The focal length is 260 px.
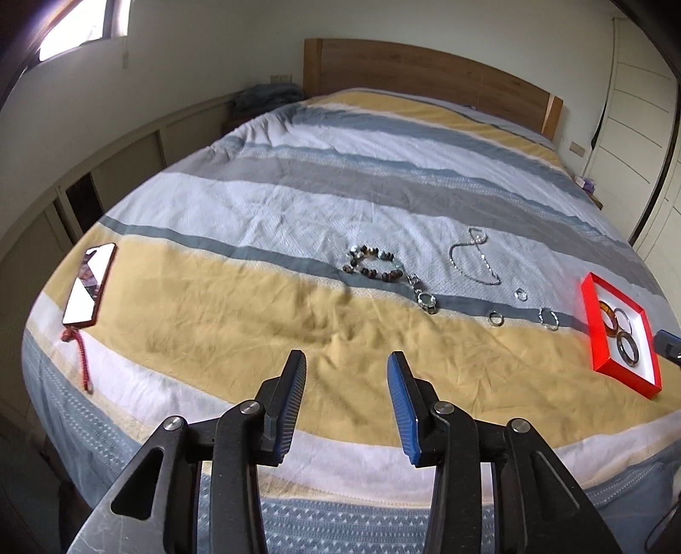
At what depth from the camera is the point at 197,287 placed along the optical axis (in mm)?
271

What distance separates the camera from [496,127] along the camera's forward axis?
1120 mm

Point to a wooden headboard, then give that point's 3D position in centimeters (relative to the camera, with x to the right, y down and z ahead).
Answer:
[426, 72], at (51.9, -141.0, 120.6)

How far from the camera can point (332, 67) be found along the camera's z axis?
129.3 centimetres

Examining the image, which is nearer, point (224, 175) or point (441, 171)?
point (224, 175)

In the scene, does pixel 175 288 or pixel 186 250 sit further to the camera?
pixel 186 250

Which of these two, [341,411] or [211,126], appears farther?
[211,126]

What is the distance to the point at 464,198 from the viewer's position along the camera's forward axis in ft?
1.630

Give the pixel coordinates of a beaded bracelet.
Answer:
(373, 266)

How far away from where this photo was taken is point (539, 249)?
39.7cm

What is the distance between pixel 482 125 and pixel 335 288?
144.9 centimetres

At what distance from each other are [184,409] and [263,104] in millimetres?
1774

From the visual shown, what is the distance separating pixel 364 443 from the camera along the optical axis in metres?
0.191

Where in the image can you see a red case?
(90, 284)

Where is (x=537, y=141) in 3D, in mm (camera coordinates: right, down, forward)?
(1189, -922, 1106)

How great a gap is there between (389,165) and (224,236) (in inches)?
17.24

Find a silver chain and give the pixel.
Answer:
(473, 258)

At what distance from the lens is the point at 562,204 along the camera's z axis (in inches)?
24.27

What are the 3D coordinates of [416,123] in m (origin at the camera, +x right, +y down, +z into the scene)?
(0.328, -0.771, 1.013)

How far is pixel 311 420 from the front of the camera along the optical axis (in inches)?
7.97

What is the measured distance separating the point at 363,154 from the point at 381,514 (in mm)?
712
